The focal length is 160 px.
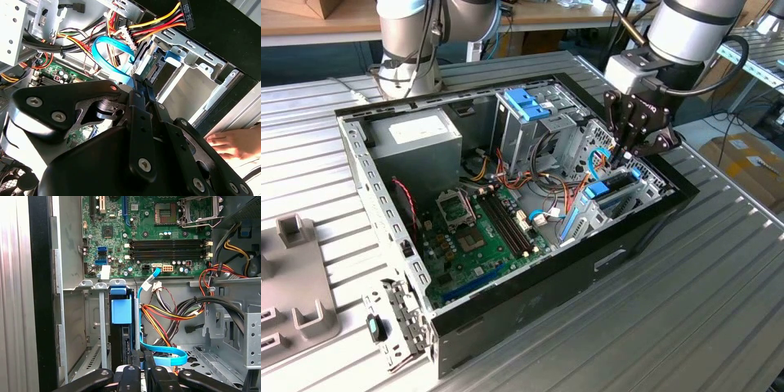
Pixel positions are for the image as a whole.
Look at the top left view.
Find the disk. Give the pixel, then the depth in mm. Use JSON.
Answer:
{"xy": [182, 92], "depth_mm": 273}

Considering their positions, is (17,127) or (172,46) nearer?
(17,127)

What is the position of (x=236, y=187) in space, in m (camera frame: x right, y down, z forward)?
(0.053, 0.045, 0.080)

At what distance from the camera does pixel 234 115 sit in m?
0.395

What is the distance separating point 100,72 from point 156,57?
0.587 ft

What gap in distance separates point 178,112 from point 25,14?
227mm

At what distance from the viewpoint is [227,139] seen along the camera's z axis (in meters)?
0.383

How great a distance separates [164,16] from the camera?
120 mm

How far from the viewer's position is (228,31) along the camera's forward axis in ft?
0.437

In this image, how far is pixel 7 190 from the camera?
0.310 m

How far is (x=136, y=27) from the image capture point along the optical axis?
0.433ft

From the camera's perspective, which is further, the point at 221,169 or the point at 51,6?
the point at 51,6

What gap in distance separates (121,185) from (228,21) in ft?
0.472

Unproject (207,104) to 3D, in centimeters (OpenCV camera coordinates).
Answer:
(8.4, 0.8, 17.6)

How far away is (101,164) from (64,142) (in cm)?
2.1

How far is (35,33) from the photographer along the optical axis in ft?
0.774

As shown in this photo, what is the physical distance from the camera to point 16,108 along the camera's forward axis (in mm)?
66

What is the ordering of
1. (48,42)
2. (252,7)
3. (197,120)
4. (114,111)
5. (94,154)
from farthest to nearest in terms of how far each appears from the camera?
(252,7), (48,42), (197,120), (114,111), (94,154)
